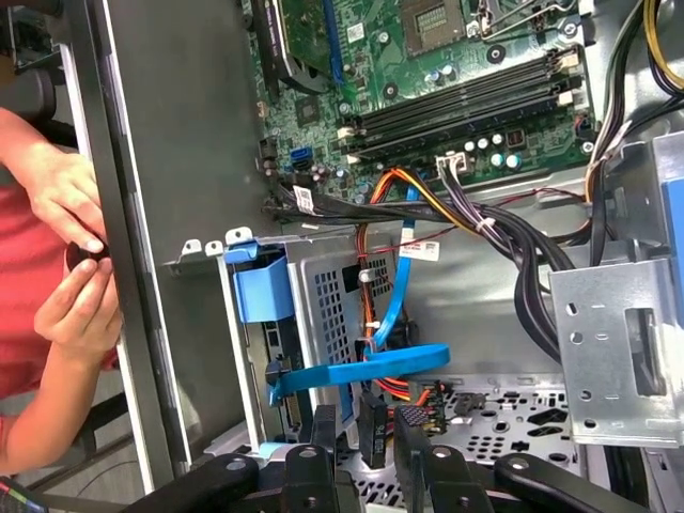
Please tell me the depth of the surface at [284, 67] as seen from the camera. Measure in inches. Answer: 10.8in
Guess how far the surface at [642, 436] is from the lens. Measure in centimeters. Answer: 13.6cm
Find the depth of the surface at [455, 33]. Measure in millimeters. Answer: 285mm
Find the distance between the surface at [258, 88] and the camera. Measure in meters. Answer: 0.366m
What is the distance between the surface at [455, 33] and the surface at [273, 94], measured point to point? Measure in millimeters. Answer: 153mm
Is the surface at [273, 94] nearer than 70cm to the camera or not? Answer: Yes
